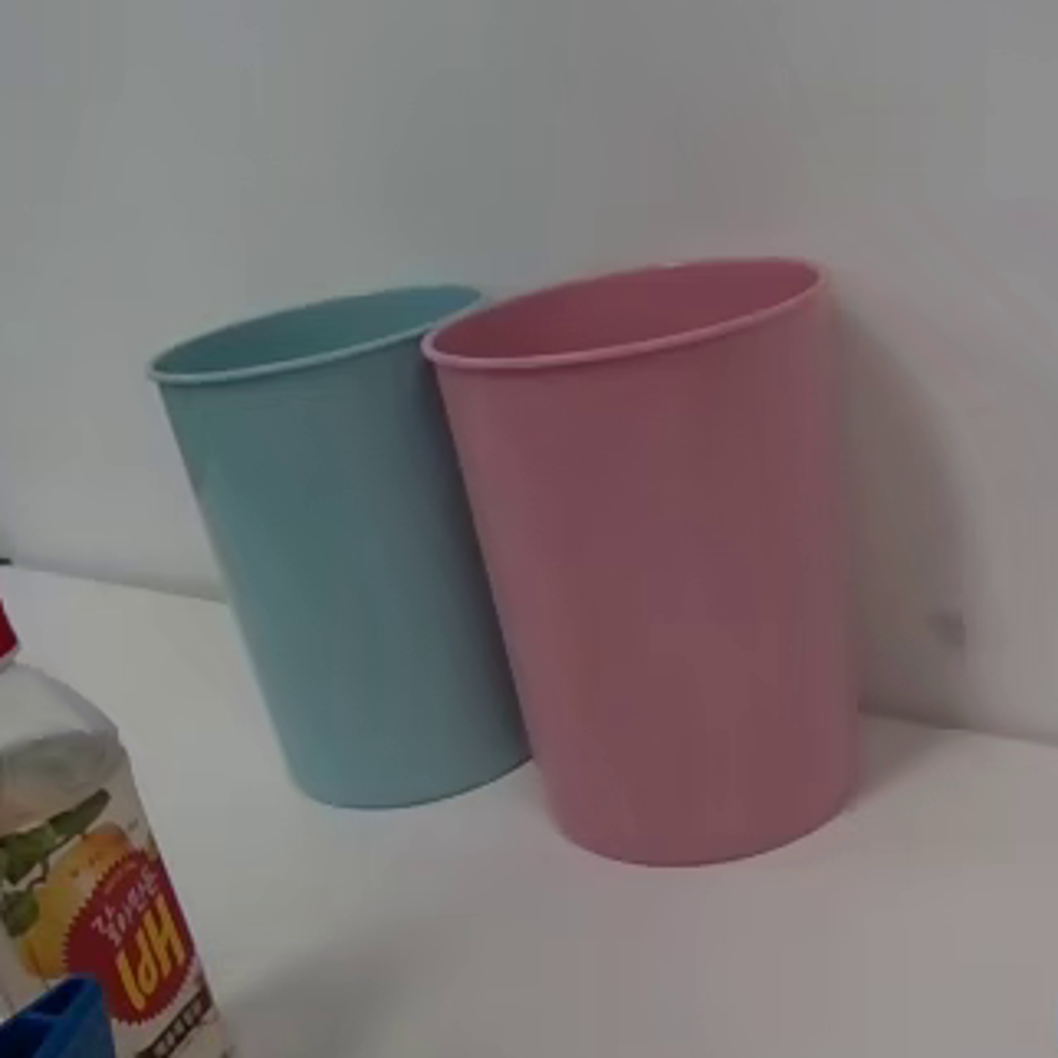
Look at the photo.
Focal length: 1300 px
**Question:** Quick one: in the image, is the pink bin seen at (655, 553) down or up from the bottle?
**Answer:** Up.

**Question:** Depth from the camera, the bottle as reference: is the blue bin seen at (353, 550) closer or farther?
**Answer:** Farther.

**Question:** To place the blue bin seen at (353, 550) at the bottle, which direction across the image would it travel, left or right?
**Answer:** Left.

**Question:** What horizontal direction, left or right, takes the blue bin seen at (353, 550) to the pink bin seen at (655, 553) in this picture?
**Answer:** Right.

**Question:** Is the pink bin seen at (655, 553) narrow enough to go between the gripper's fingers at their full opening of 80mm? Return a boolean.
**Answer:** False

